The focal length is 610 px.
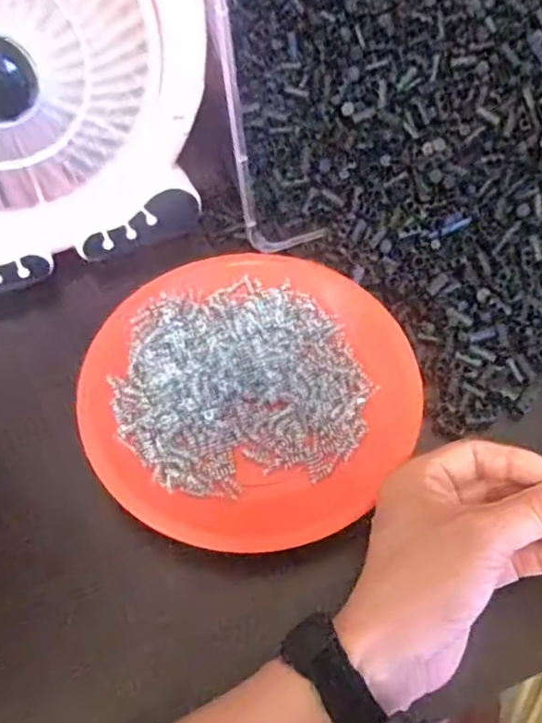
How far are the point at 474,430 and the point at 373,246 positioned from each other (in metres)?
0.145

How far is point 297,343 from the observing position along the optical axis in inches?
15.21

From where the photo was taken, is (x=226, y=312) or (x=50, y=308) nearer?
(x=226, y=312)

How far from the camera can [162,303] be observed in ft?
1.283

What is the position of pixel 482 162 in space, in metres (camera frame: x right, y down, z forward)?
(0.149, -0.139, 0.437)

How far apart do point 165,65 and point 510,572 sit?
0.341 meters

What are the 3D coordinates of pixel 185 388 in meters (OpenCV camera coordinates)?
(-0.052, 0.017, 0.368)

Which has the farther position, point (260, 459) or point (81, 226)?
point (81, 226)

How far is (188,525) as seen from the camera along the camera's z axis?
31.6cm

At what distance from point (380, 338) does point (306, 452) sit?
8.7 centimetres

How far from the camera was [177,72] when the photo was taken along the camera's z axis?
0.375 metres

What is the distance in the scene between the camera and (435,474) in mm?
293

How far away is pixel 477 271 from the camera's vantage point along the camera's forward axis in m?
0.415

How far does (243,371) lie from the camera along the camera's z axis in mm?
375

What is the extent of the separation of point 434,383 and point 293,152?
18.5cm

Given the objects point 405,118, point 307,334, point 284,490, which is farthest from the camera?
point 405,118

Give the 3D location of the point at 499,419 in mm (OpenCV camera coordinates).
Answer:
(140, 36, 367)

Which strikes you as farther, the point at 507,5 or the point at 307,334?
the point at 507,5

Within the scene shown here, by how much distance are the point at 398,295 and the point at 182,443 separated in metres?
0.175

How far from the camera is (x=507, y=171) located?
0.440 m

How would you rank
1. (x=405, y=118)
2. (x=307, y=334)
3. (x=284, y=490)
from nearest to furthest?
(x=284, y=490) → (x=307, y=334) → (x=405, y=118)

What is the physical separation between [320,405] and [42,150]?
220 mm

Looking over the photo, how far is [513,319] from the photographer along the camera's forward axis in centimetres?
39.9
